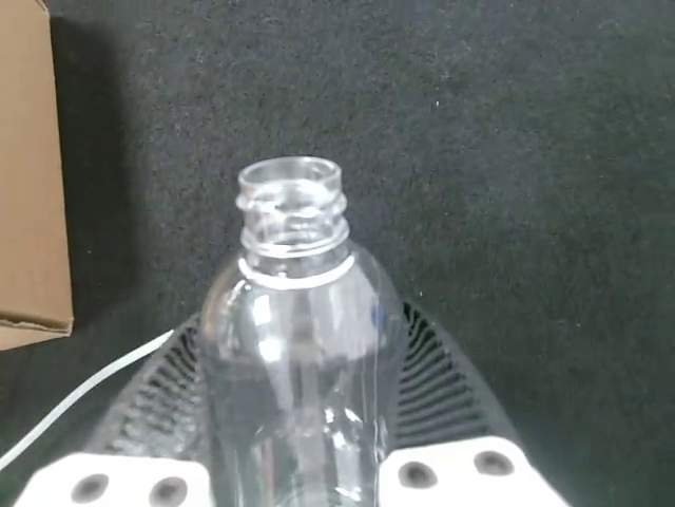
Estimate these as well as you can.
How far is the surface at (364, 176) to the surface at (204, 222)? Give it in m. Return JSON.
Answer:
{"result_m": 0.065}
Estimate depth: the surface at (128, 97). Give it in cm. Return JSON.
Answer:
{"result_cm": 20.4}
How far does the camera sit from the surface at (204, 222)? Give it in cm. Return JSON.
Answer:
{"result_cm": 18.6}
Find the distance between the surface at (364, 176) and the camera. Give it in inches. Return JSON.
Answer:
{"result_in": 7.3}
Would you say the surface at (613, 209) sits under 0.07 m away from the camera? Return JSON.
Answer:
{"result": false}
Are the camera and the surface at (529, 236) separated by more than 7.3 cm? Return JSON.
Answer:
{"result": true}
